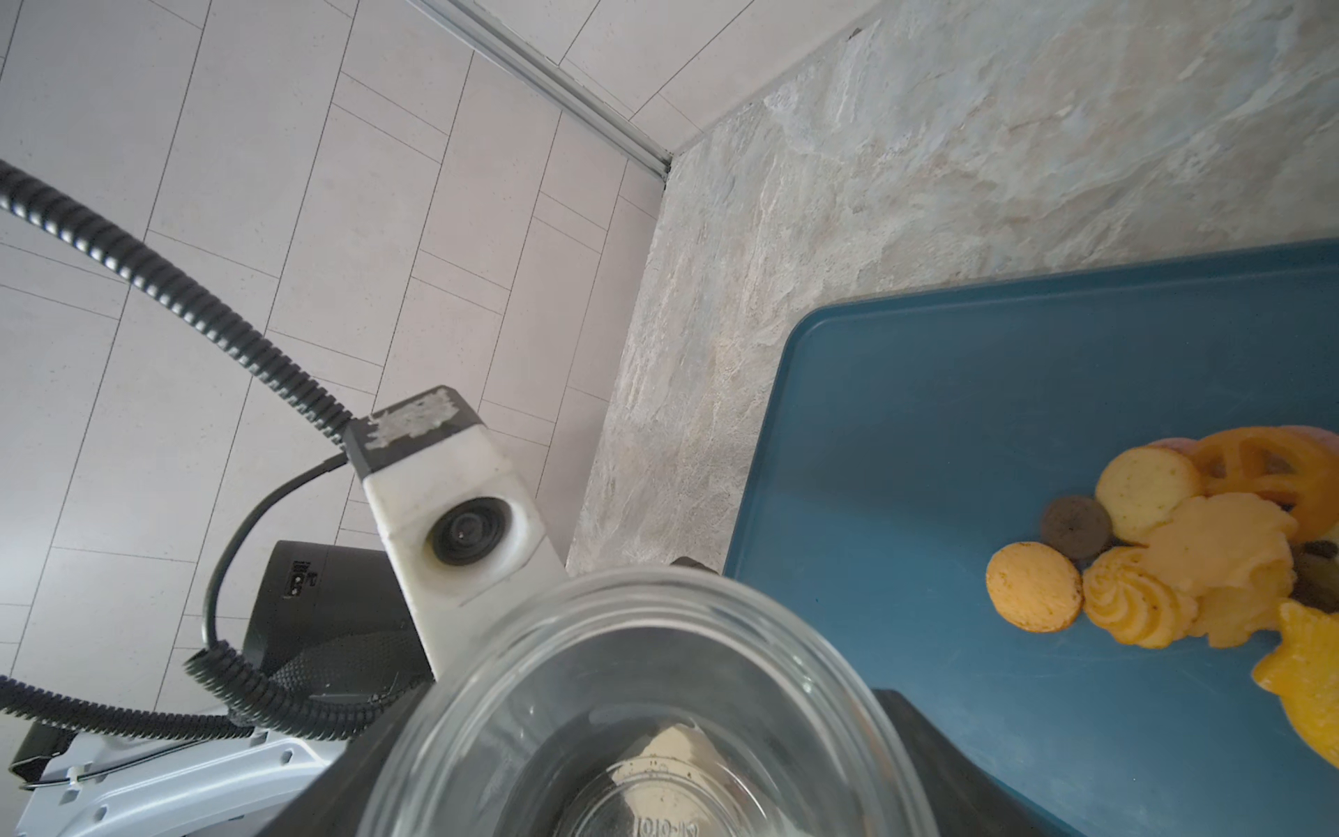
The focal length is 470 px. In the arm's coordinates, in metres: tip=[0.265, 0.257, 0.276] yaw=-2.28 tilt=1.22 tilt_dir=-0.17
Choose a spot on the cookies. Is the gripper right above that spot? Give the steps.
Cookies: at (1195, 559)
Where the gripper would land: (1084, 714)
Gap right in the picture ~ 0.062 m
Gap up in the picture ~ 0.052 m
Picture right, in the arm's axes = (cos(yaw), sin(yaw)) = (cos(-2.28), sin(-2.28)) = (-0.651, -0.759)
Picture up, in the arm's axes = (-sin(yaw), cos(yaw)) = (0.759, -0.651)
Move = gap right * picture right + gap up * picture up = 0.062 * (-0.651, -0.759) + 0.052 * (0.759, -0.651) = (-0.001, -0.081) m
New position = tip + move = (0.265, 0.257) + (-0.001, -0.081) = (0.264, 0.176) m
Length of the move = sqrt((-0.001)**2 + (-0.081)**2) = 0.081 m
Lined up (within 0.02 m)? 0.081 >= 0.02, so no
